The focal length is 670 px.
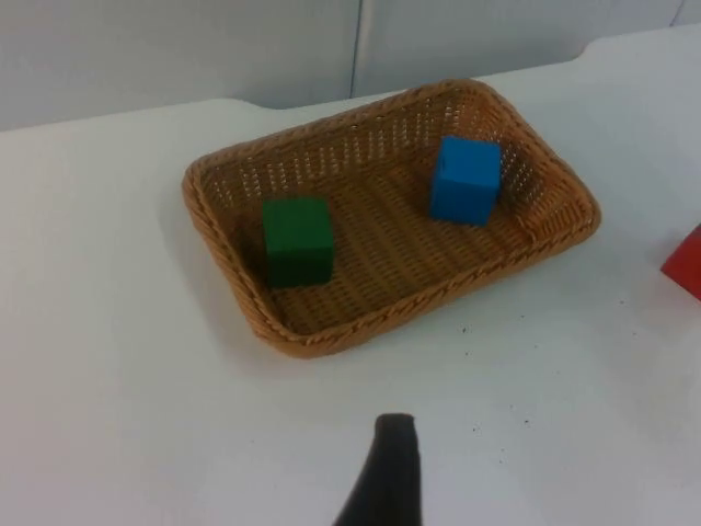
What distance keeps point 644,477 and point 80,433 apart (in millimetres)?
390

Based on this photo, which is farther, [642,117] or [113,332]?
[642,117]

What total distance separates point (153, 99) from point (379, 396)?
13.96 inches

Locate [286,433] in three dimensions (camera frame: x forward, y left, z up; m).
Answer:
(0.468, 0.048, -0.110)

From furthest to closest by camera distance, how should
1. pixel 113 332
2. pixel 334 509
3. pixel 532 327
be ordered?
1. pixel 532 327
2. pixel 113 332
3. pixel 334 509

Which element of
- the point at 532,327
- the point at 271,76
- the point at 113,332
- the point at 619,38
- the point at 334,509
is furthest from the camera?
the point at 619,38

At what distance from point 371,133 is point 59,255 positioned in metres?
0.274

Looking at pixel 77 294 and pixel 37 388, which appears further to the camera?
pixel 77 294

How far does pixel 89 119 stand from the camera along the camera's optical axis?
62.2cm

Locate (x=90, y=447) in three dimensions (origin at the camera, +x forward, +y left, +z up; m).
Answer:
(0.450, 0.176, -0.115)

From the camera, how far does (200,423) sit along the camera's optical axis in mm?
467

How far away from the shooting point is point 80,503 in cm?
42.9

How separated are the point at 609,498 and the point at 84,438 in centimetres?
35.8

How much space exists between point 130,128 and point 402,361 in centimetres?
33.3

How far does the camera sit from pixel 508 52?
74.4 cm

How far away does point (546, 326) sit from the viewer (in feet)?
1.775

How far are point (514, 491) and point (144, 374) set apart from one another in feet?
0.891

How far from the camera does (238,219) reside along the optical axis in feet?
1.814

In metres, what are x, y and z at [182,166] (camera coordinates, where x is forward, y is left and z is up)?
(0.601, 0.154, 0.097)

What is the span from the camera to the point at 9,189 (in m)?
0.568

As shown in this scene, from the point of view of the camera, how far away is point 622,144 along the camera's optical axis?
2.212ft

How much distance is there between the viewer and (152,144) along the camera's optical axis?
0.613m

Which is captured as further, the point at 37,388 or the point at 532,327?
the point at 532,327
